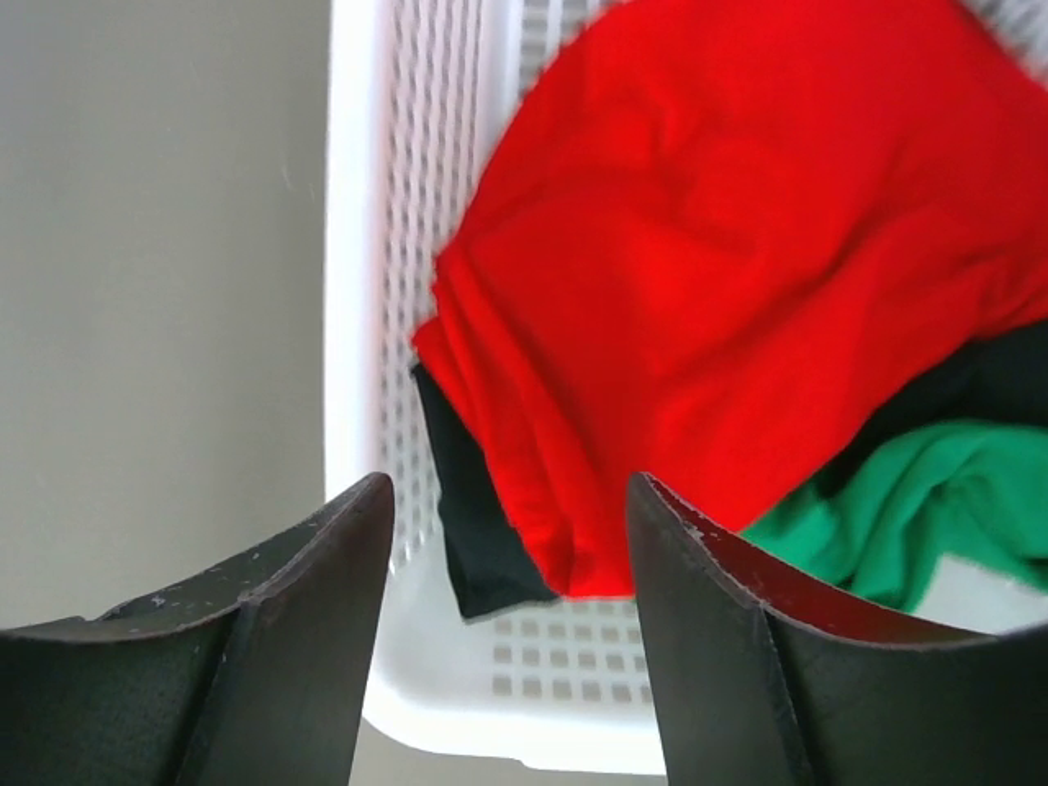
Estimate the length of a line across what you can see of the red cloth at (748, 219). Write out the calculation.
True size ≈ 21.5 cm
Endpoints: (463, 418), (997, 47)
Size in the image = √((997 - 463)² + (418 - 47)²) = 650 px
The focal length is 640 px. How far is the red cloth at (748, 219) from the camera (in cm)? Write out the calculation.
Depth = focal length · true size / size in the image = 640 · 21.5 / 650 = 21.2 cm
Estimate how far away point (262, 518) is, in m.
0.299
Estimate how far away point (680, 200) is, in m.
0.208
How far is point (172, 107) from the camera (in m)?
0.266
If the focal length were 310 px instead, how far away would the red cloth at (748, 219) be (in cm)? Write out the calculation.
Depth = focal length · true size / size in the image = 310 · 21.5 / 650 = 10.3 cm
